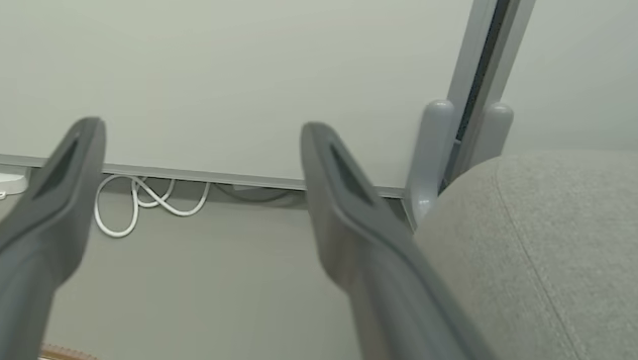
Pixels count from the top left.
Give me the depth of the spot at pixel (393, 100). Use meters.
0.736 meters

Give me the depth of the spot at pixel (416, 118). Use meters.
0.758 meters

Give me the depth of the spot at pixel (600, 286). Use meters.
0.339 meters

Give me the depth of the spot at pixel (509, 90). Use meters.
0.739 meters

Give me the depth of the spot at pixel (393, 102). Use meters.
0.738 meters

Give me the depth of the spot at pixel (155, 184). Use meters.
0.868 meters

